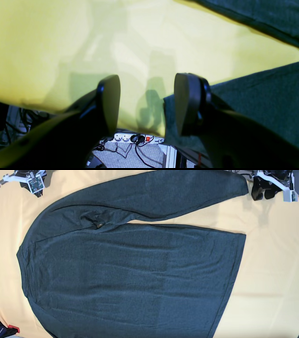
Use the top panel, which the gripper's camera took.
**Question:** Is it the white power strip @ x=125, y=137 or the spot at pixel x=187, y=67 that's closer to the camera?
Options: the spot at pixel x=187, y=67 | the white power strip @ x=125, y=137
**Answer:** the spot at pixel x=187, y=67

**Question:** The spot at pixel x=234, y=70 nearer to the lens than the spot at pixel x=2, y=94?
Options: Yes | No
**Answer:** No

**Question:** Work out which of the spot at pixel x=271, y=55 and the spot at pixel x=2, y=96 is closer to the camera.
Options: the spot at pixel x=2, y=96 | the spot at pixel x=271, y=55
**Answer:** the spot at pixel x=2, y=96

**Question:** Depth reading at the spot at pixel x=125, y=72?
Options: 8.1 centimeters | 16.4 centimeters | 4.0 centimeters
**Answer:** 16.4 centimeters

**Question:** Depth of the spot at pixel x=111, y=65 from the viewer?
Options: 9.9 centimeters | 16.2 centimeters
**Answer:** 16.2 centimeters

